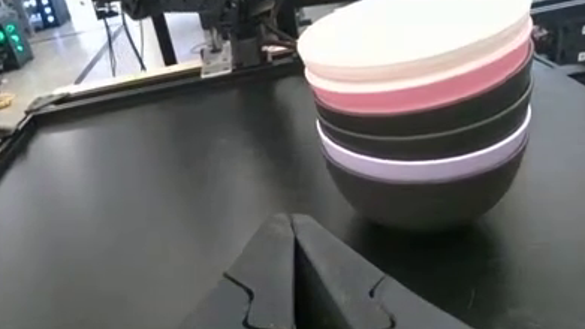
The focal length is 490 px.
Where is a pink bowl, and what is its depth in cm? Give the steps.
Position in the image: (419, 93)
Endpoints: (318, 99), (531, 57)
Apparent span = √((531 − 318)² + (99 − 57)²) = 217 px
True span ≈ 13.1 cm
Depth = focal length × true span / apparent span = 490 × 13.1 / 217 = 29.6 cm
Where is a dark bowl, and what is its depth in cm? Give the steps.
Position in the image: (407, 205)
Endpoints: (343, 195), (509, 187)
Apparent span = √((509 − 343)² + (195 − 187)²) = 166 px
True span ≈ 11.1 cm
Depth = focal length × true span / apparent span = 490 × 11.1 / 166 = 32.8 cm
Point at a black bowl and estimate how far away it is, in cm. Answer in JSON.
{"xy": [437, 120], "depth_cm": 28.8}
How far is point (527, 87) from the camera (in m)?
0.302
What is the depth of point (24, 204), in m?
0.555
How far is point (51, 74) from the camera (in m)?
4.001
